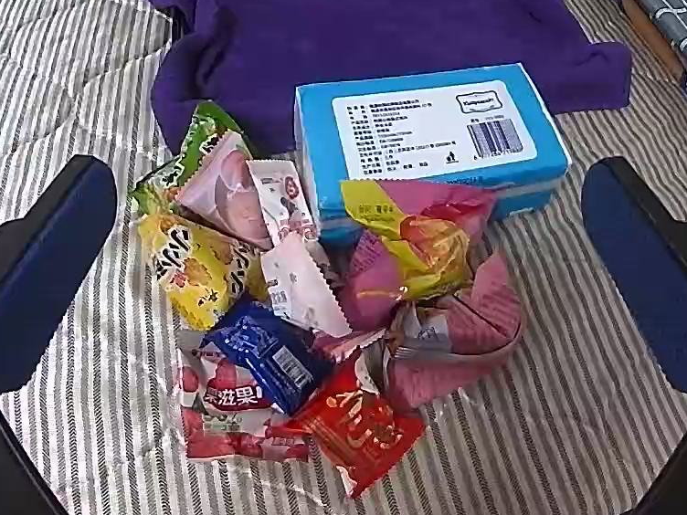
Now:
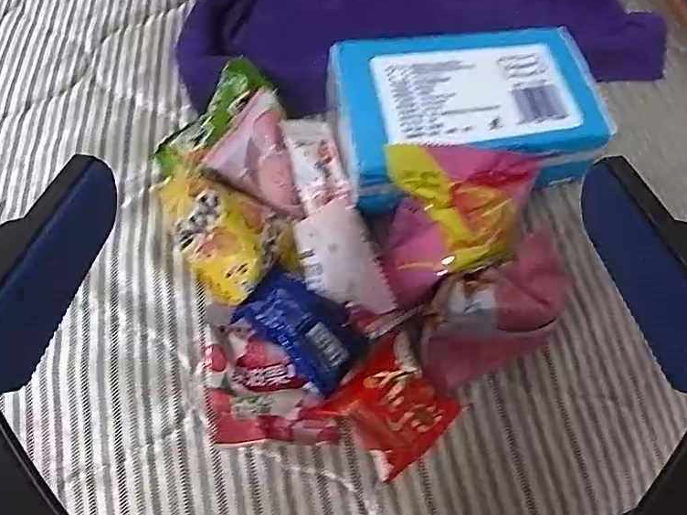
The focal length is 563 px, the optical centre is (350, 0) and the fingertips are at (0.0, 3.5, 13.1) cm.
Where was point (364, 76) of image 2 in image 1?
[327, 116]
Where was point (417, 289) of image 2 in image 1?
[375, 316]
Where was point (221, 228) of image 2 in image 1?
[191, 260]
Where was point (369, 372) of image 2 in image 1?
[331, 392]
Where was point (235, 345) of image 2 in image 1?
[206, 368]
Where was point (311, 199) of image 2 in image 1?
[277, 232]
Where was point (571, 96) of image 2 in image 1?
[527, 129]
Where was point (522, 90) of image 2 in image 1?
[478, 125]
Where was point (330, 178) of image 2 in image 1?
[295, 213]
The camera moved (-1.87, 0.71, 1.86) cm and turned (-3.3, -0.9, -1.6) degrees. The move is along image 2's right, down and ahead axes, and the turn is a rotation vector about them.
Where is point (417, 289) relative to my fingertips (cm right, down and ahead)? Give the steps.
In image 1: (375, 316)
Lens distortion: too large to triangulate
Depth ≈ 22.8 cm
Right of the camera ≈ 3.0 cm
Down from the camera ≈ 13.0 cm
From the fingertips = (right, down, depth) - fingertips = (3.0, 13.0, 22.8) - (0.0, 3.5, 13.1) = (3.0, 9.5, 9.7) cm
Would closing now pinch that exact spot? no
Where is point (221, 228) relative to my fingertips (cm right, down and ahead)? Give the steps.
In image 1: (191, 260)
Lens distortion: too large to triangulate
Depth ≈ 24.7 cm
Right of the camera ≈ -6.1 cm
Down from the camera ≈ 10.8 cm
From the fingertips = (right, down, depth) - fingertips = (-6.1, 10.8, 24.7) - (0.0, 3.5, 13.1) = (-6.1, 7.3, 11.6) cm
Would closing now pinch that exact spot? no
